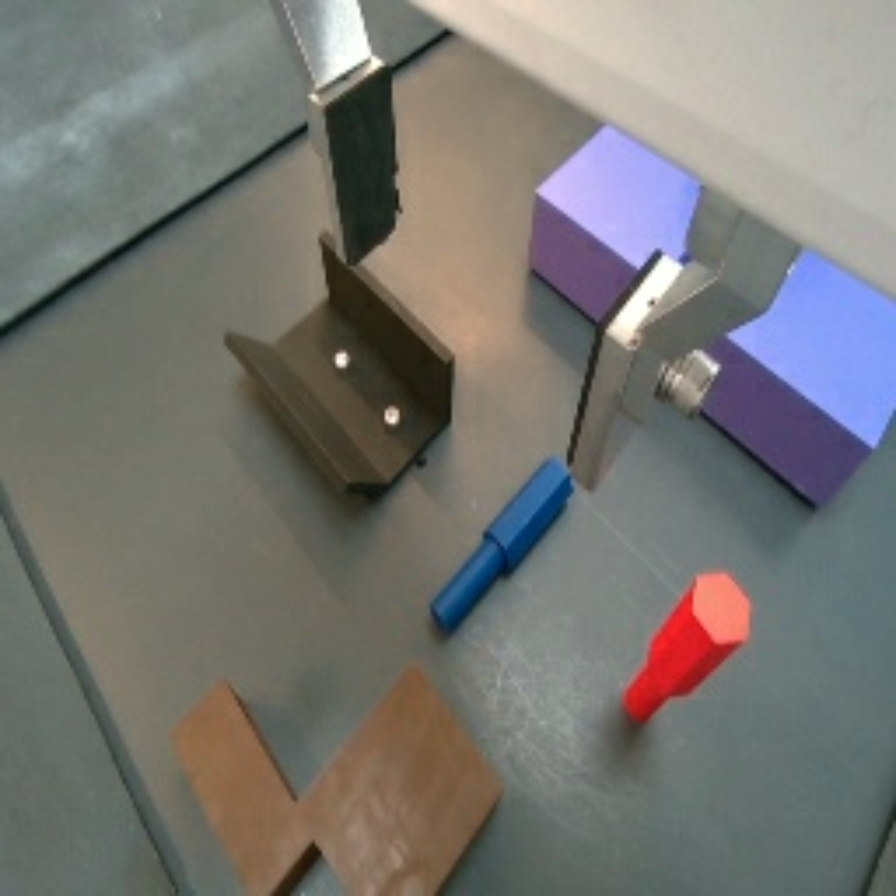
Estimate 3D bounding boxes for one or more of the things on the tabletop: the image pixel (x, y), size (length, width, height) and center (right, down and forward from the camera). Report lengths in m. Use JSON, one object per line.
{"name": "red hexagonal peg", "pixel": [708, 624], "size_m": [0.022, 0.021, 0.100], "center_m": [0.100, 0.072, 0.244]}

